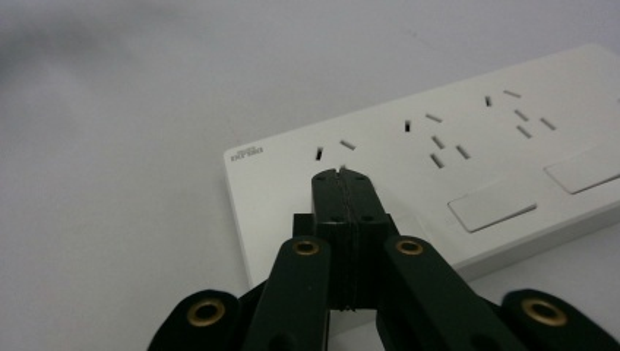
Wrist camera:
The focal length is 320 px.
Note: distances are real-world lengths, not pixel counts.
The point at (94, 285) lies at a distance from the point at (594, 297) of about 19.9 cm.
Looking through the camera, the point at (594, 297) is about 11.8 cm away.
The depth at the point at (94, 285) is 13.5 cm.
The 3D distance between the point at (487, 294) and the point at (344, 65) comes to 16.6 cm.
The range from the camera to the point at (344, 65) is 22.3 cm.
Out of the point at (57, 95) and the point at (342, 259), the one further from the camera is the point at (57, 95).
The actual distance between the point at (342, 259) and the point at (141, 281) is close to 10.1 cm.
